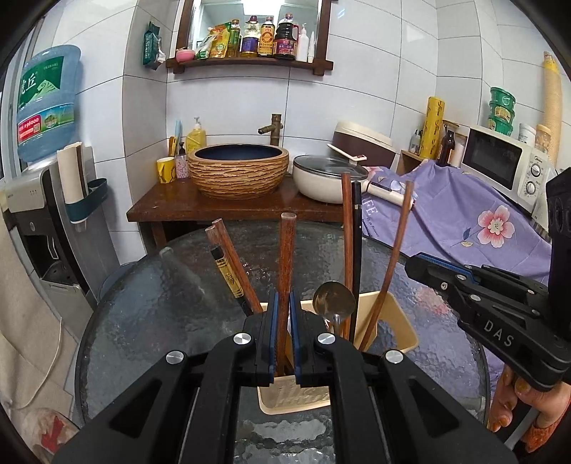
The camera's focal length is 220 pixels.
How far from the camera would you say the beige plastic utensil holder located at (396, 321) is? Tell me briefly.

The beige plastic utensil holder located at (396, 321) sits 182 mm from the camera.

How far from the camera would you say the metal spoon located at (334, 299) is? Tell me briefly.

The metal spoon located at (334, 299) sits 171 mm from the camera.

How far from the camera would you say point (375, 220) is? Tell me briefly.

Point (375, 220) sits 726 mm from the camera.

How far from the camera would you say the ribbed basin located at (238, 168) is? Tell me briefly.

The ribbed basin located at (238, 168) sits 626 mm from the camera.

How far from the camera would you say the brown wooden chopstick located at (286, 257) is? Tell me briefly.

The brown wooden chopstick located at (286, 257) sits 112 mm from the camera.

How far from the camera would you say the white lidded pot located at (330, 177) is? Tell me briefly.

The white lidded pot located at (330, 177) sits 667 mm from the camera.

